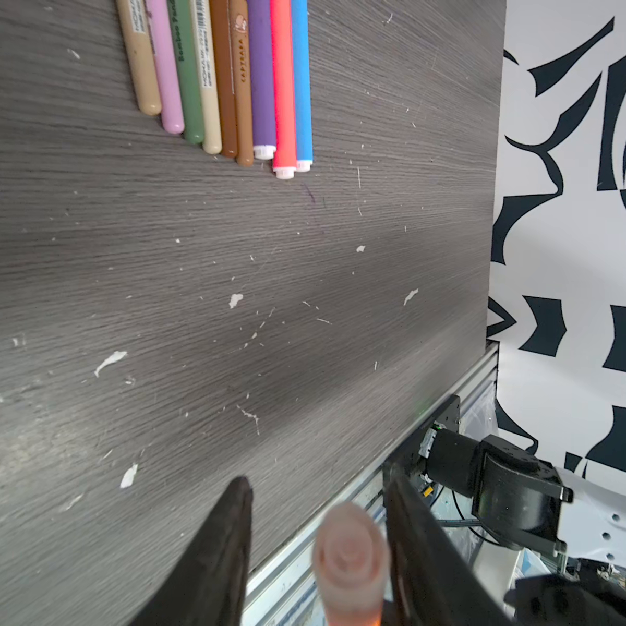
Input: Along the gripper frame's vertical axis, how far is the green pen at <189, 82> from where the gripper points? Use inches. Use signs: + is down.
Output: -3.9
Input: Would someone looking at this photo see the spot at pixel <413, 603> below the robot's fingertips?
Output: Yes
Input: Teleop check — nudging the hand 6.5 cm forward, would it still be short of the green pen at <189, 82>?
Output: Yes
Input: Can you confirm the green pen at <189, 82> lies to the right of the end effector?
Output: No
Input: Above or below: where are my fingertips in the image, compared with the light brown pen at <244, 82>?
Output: Below
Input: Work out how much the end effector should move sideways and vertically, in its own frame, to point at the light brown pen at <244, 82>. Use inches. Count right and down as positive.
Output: [-1.5, -4.0]
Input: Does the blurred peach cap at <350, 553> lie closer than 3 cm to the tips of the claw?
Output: Yes
